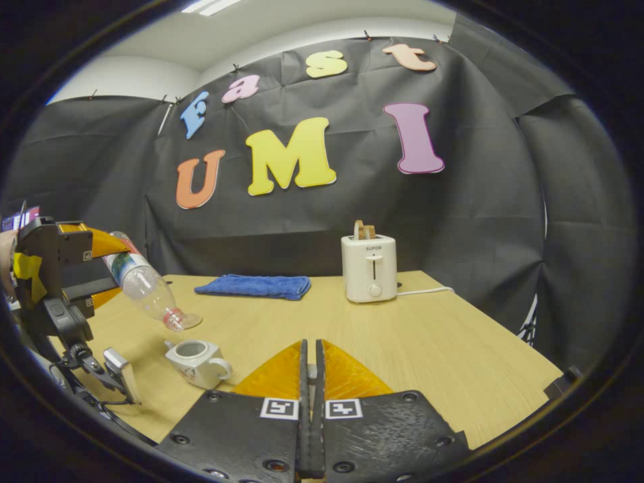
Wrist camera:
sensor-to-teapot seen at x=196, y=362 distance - 15.6 centimetres.
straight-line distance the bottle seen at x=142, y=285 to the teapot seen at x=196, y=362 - 11.5 centimetres.
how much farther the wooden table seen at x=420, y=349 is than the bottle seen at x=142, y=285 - 7.4 centimetres.
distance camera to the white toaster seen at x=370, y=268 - 45.5 centimetres.
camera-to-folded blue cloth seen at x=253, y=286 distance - 57.2 centimetres.
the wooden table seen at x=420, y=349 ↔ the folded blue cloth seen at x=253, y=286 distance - 47.0 centimetres.
